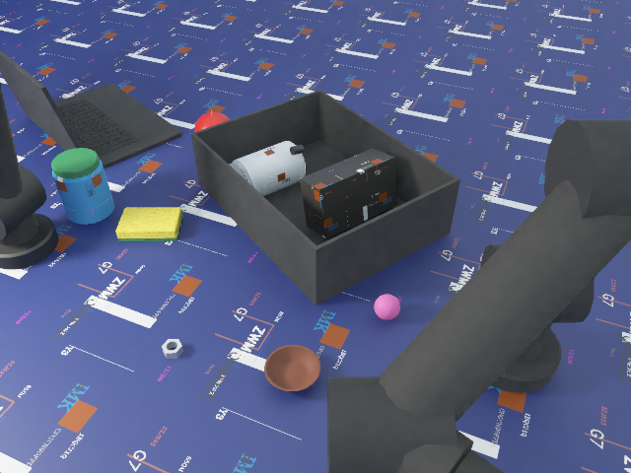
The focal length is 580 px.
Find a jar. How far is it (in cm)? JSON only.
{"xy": [83, 185], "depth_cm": 101.4}
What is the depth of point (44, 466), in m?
0.721
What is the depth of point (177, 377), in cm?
82.0
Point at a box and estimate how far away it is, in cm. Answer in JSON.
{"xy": [349, 192], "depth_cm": 100.9}
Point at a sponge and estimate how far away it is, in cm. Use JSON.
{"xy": [150, 224], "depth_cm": 103.5}
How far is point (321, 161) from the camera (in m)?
1.225
